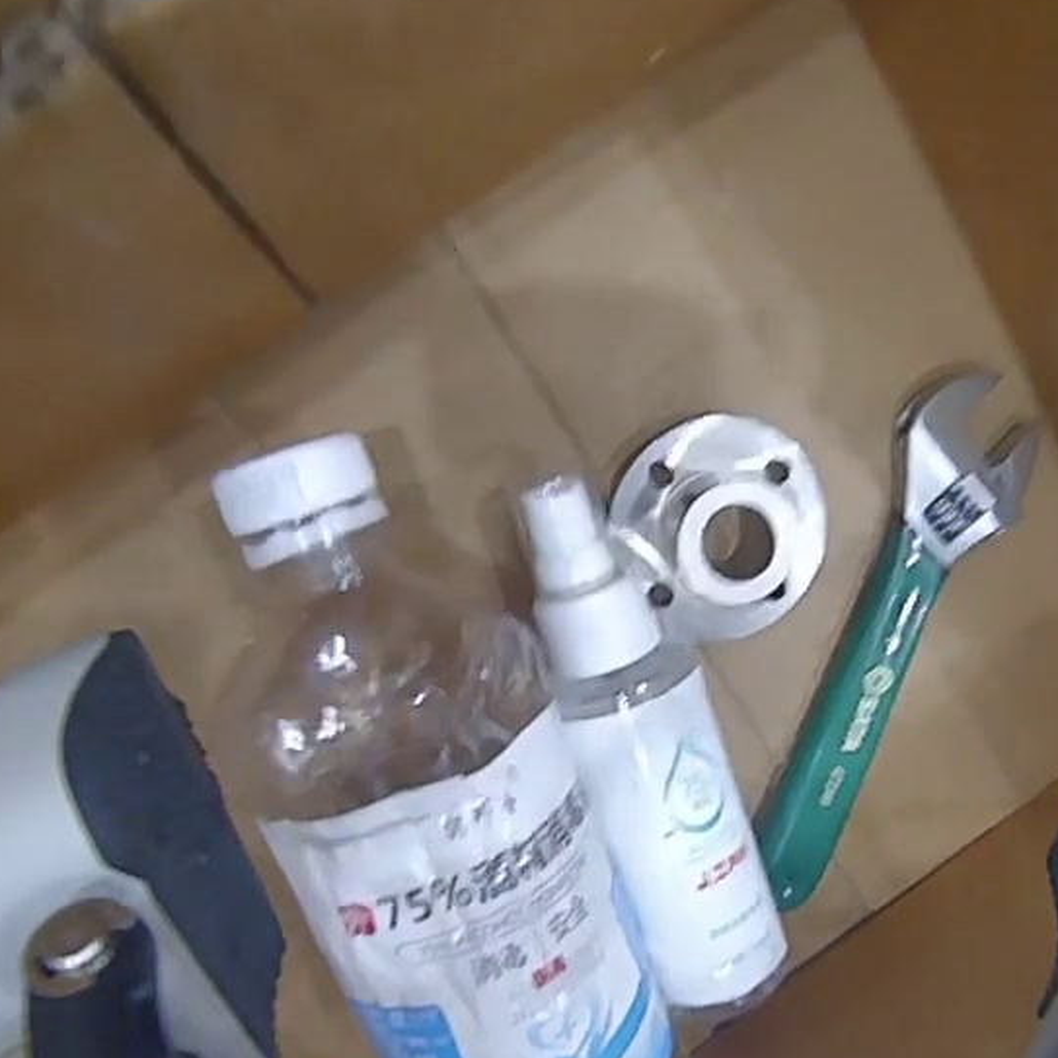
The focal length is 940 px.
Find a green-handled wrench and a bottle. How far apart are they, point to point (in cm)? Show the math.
Green-handled wrench: pixel (961, 495), depth ≈ 24.4 cm
Bottle: pixel (634, 696), depth ≈ 22.0 cm
Gap in the image plane ≈ 10.1 cm
Depth gap = 24.4 − 22.0 = 2.4 cm
Straight-line distance = √(gap in the image plane² + depth gap²) = √(10.1² + 2.4²) = 10.4 cm
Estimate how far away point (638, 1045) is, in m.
0.214
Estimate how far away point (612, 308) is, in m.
0.228
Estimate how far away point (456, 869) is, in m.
0.186
